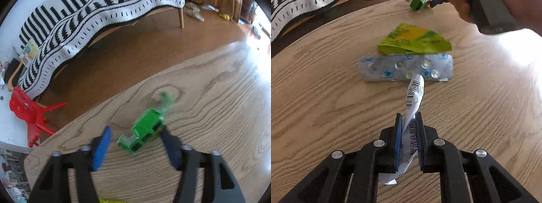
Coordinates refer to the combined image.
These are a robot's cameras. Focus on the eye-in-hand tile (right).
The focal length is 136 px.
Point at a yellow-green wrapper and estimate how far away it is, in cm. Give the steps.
Position in the image: (415, 39)
Opposite edges: (383, 39), (444, 38)
Size in the image = √((444 − 383)² + (39 − 38)²) = 61 px
Real size ≈ 7.0 cm
Distance from the camera = focal length × real size ÷ size in the image = 136 × 7.0 ÷ 61 = 15.6 cm
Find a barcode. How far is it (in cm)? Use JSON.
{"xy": [409, 100], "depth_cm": 11.8}
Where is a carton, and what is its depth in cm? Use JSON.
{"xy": [420, 2], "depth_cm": 24.9}
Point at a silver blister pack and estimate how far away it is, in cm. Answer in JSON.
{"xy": [406, 70], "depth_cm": 14.9}
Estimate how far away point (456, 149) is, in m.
0.068
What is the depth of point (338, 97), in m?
0.154
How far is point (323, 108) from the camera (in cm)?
14.5
